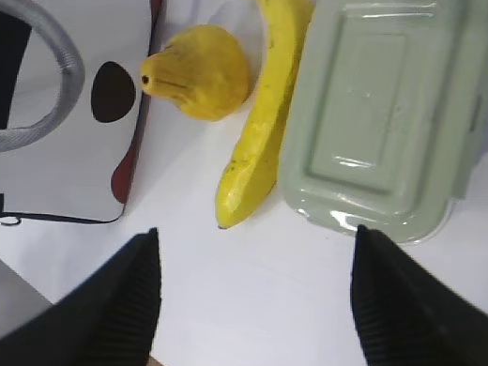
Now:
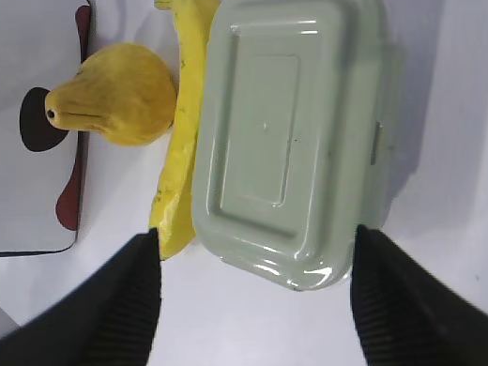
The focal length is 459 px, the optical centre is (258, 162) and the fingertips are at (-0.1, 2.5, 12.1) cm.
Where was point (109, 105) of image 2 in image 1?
[195, 78]
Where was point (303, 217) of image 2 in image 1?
[400, 176]
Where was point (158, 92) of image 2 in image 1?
[237, 71]
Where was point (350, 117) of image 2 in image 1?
[456, 88]
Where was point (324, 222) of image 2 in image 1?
[421, 181]
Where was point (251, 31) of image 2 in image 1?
[361, 12]
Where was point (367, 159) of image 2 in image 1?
[467, 126]
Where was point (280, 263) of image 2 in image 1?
[371, 218]
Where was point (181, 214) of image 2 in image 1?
[253, 183]
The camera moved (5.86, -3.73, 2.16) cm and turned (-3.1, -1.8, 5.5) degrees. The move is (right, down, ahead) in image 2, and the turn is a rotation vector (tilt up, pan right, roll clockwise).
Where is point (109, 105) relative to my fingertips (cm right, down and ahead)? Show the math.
Match in image 1: (195, 78)
Lens distortion: small
Corrected for the turn = (195, 78) rotated by (3.1, 1.8, -5.5) degrees = (200, 58)
Parallax in x = 200 − 109 = 91 px
Pixels from centre = 200 − 258 = -58 px
Depth = (focal length × move right − pixels from centre × move ahead) ÷ parallax = (459 × 5.86 − (-58) × 2.16) ÷ 91 = (2689.74 − (-125.28)) ÷ 91 = 2815.02 ÷ 91 = 30.9 cm
Right of the camera = (x − centre x) × depth ÷ focal length = (109 − 258) × 30.9 ÷ 459 = -10.0 cm
Down from the camera = (y − centre y) × depth ÷ focal length = (105 − 162) × 30.9 ÷ 459 = -3.8 cm
From the fingertips = (right, down, depth) − fingertips = (-10.0, -3.8, 30.9) − (-0.1, 2.5, 12.1) = (-9.9, -6.3, 18.8) cm
Between the fingers? no
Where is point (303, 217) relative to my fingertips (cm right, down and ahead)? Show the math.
Match in image 1: (400, 176)
Lens distortion: small
Corrected for the turn = (400, 176) rotated by (3.1, 1.8, -5.5) degrees = (416, 137)
Parallax in x = 416 − 303 = 113 px
Pixels from centre = 416 − 258 = 158 px
Depth = (focal length × move right − pixels from centre × move ahead) ÷ parallax = (459 × 5.86 − 158 × 2.16) ÷ 113 = (2689.74 − 341.28) ÷ 113 = 2348.46 ÷ 113 = 20.8 cm
Right of the camera = (x − centre x) × depth ÷ focal length = (303 − 258) × 20.8 ÷ 459 = 2.0 cm
Down from the camera = (y − centre y) × depth ÷ focal length = (217 − 162) × 20.8 ÷ 459 = 2.5 cm
From the fingertips = (right, down, depth) − fingertips = (2.0, 2.5, 20.8) − (-0.1, 2.5, 12.1) = (2.1, 0.0, 8.7) cm
Between the fingers? no
